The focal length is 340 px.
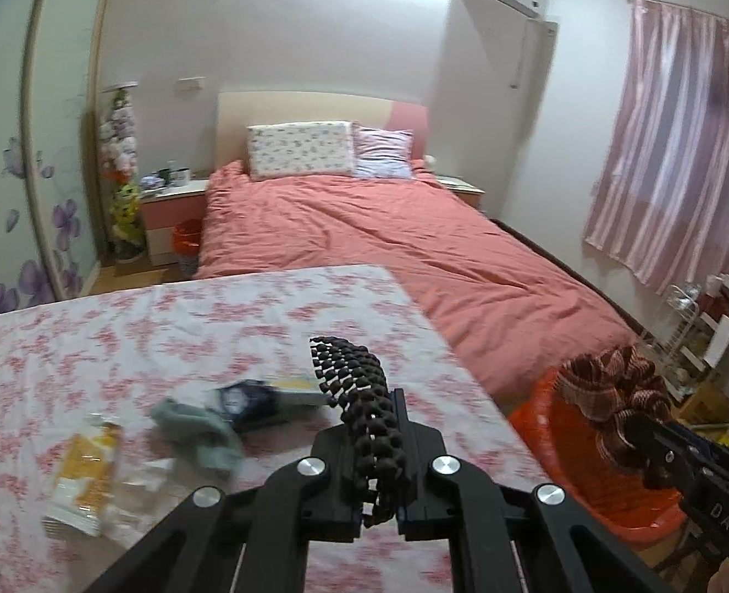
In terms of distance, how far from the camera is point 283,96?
1855mm

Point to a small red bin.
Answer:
(184,237)

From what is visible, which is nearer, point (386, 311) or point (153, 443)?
point (153, 443)

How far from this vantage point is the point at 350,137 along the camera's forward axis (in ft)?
6.679

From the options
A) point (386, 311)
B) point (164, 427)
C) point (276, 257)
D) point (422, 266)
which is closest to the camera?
point (164, 427)

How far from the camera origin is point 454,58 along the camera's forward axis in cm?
211.0

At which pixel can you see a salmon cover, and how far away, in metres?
(408, 235), 1.400 metres

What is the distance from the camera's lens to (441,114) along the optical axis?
236.3 centimetres

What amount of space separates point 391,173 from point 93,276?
206.0 centimetres

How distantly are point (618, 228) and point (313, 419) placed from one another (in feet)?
8.621

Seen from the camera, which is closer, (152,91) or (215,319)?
(215,319)

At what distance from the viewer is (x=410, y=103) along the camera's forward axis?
2.189 metres

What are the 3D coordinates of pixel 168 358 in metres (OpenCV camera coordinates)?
(-0.214, 0.064, 0.319)

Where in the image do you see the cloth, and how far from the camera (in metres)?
(617, 396), 0.148 metres

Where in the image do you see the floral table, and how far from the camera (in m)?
(106, 318), 0.354 m

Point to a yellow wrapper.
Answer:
(87, 466)

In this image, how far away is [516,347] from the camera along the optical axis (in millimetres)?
816

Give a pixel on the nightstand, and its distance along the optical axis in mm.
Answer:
(171,203), 1678 mm

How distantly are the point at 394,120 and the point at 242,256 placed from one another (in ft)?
5.600

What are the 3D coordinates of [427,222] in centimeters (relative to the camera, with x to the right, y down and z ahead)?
(29.6, -35.3, 156.4)

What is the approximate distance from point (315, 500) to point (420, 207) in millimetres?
1783

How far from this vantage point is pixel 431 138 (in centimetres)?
245.2

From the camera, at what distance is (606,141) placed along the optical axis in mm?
1937
